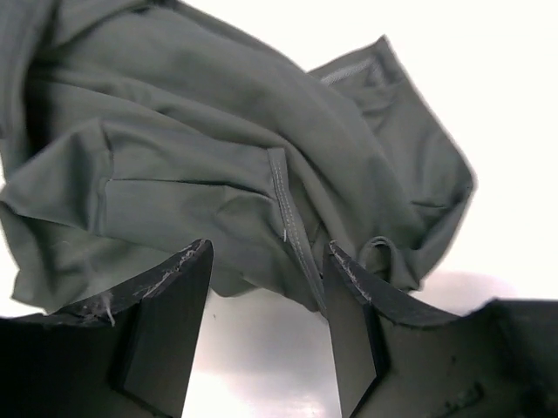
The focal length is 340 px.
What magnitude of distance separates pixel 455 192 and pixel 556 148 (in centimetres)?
14.6

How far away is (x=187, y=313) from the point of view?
4.47 inches

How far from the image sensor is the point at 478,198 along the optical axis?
299 millimetres

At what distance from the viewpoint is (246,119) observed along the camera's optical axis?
0.26 m

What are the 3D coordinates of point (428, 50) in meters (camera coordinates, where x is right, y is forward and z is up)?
(0.138, 0.312, 0.149)

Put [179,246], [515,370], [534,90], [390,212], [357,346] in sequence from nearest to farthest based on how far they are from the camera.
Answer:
[515,370] < [357,346] < [179,246] < [390,212] < [534,90]

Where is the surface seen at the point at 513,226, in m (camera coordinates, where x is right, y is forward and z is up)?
(0.209, 0.302, -0.013)

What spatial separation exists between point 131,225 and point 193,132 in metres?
0.08

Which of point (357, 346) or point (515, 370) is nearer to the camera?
point (515, 370)

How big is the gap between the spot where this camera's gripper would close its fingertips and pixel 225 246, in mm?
72

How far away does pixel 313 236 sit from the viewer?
0.837ft

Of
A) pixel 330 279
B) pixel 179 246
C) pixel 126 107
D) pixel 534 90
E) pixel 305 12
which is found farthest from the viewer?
pixel 534 90

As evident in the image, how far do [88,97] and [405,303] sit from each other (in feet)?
0.79

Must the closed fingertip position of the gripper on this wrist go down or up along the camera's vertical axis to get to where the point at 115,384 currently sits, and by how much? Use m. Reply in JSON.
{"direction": "down", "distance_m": 0.017}

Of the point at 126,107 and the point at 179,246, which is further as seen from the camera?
the point at 126,107

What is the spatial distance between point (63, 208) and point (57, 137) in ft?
0.19

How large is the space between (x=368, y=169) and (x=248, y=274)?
0.393ft

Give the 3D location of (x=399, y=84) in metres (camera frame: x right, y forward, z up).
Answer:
(0.106, 0.298, 0.112)

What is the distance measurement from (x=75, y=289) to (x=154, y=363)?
167mm

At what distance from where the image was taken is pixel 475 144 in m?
0.31

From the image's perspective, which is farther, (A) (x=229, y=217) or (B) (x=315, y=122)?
(B) (x=315, y=122)

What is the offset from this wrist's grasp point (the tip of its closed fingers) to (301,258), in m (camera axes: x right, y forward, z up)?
(0.021, 0.075, -0.014)

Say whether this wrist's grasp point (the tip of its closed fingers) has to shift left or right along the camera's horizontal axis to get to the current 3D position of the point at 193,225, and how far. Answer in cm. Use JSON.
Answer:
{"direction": "left", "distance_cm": 4.6}

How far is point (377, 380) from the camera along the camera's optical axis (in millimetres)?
66

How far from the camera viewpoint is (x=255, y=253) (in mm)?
225

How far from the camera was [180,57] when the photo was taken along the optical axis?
0.24 m

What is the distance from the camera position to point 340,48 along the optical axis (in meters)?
0.29
